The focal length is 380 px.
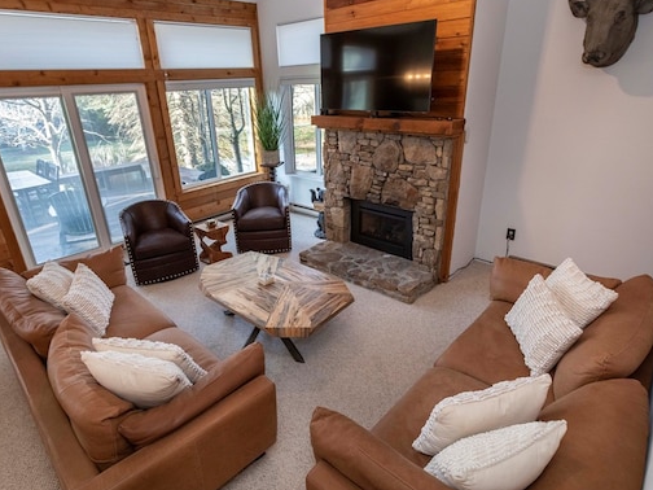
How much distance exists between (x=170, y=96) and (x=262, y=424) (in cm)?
445

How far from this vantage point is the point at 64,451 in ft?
4.70

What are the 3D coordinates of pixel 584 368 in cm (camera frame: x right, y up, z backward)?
(106, -51, -159)

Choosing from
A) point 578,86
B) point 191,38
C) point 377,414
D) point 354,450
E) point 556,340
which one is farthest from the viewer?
point 191,38

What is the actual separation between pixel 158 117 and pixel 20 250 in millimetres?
2194

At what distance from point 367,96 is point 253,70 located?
2706 mm

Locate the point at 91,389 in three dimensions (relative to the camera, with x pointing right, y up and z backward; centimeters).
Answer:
(-93, -57, -143)

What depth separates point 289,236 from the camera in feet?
14.6

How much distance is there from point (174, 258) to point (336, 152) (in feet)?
6.95

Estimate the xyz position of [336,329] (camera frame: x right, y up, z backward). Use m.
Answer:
(0.08, -0.71, -3.14)

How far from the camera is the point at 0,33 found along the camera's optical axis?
11.2 ft

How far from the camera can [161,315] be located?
103 inches

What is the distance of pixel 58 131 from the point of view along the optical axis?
13.0ft

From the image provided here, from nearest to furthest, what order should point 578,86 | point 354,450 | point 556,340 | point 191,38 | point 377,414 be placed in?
point 354,450
point 556,340
point 377,414
point 578,86
point 191,38

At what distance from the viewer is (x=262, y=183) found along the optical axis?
15.2 ft

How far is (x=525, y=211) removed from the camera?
12.6 feet

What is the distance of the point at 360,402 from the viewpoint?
2438 millimetres

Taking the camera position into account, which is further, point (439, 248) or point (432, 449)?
point (439, 248)

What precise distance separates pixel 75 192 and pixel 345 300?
355 cm

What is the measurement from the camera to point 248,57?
5.47 m

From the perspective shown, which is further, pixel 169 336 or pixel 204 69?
pixel 204 69

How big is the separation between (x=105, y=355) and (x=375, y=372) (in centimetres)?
179

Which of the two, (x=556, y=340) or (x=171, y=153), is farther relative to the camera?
(x=171, y=153)
